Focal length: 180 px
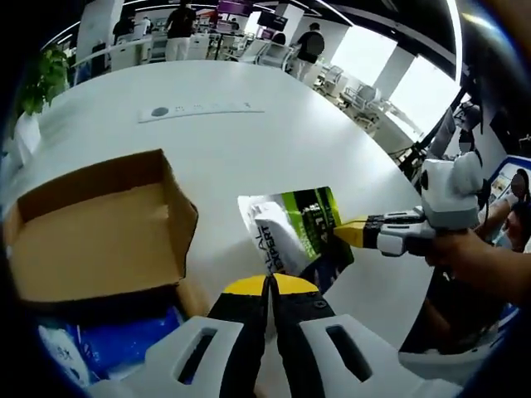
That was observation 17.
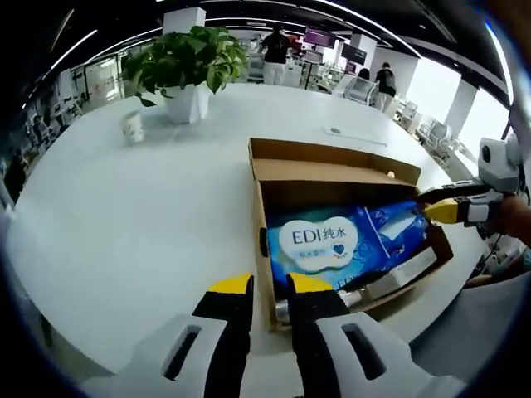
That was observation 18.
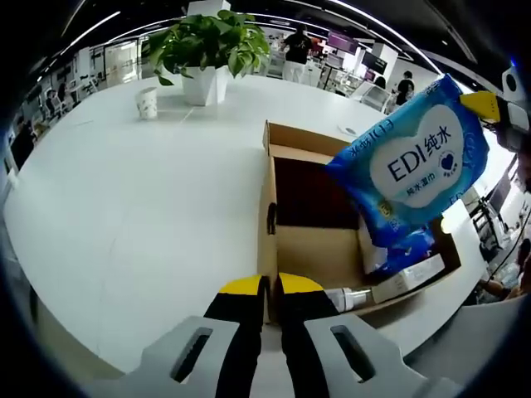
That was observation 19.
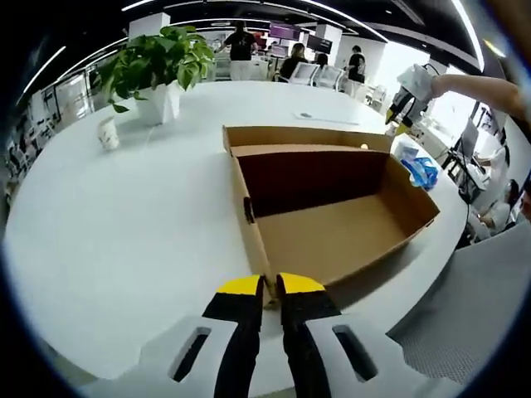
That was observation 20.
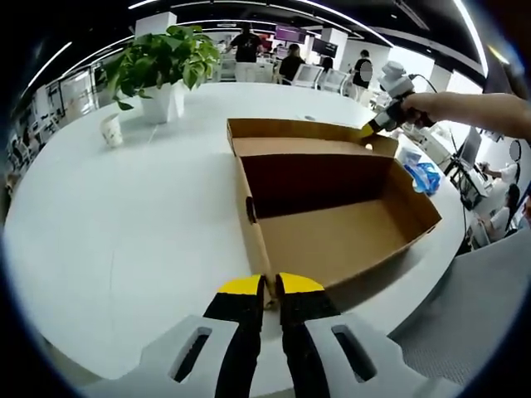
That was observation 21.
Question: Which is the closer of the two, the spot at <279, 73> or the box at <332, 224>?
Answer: The box at <332, 224>

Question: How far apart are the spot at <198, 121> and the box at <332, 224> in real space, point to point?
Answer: 43.9 cm

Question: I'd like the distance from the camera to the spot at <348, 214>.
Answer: 25.8 cm

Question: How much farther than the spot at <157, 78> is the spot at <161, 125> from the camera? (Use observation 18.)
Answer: 15.9 cm

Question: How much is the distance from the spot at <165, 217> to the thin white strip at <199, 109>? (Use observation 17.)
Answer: 29.6 cm

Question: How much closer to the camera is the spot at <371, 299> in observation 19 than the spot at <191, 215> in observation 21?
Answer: 7.1 cm

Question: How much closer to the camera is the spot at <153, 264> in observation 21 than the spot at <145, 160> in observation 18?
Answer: 15.3 cm

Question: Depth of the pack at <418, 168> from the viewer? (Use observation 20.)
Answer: 36.8 cm

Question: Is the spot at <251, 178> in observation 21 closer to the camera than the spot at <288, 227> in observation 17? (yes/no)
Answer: No

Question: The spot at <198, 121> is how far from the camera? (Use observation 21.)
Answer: 43.9 cm

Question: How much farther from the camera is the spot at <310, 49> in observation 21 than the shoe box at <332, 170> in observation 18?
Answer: 234.8 cm

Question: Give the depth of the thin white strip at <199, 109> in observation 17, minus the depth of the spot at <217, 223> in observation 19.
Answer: 10.2 cm

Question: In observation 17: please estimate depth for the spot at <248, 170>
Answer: 25.7 cm

